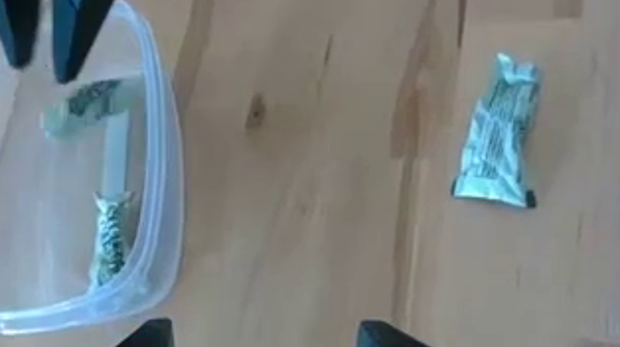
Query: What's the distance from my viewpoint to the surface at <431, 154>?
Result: approx. 26.3 centimetres
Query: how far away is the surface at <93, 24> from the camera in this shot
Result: approx. 23.6 centimetres
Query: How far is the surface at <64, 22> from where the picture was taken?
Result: approx. 22.9 centimetres
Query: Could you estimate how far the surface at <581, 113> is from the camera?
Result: approx. 25.6 centimetres
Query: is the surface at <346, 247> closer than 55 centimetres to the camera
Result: yes
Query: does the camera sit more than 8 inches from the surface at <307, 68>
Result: yes
